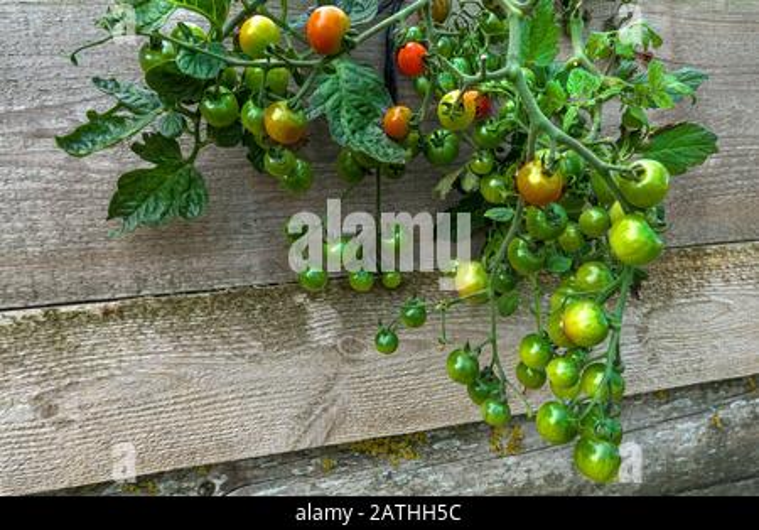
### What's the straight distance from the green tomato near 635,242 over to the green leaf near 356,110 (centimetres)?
About 17.5 cm, straight-line.

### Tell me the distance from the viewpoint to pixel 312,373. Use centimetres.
Around 74.7 cm.

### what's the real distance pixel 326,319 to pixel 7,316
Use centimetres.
Looks like 20.6 cm.

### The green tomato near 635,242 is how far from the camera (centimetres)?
About 53.2 cm.

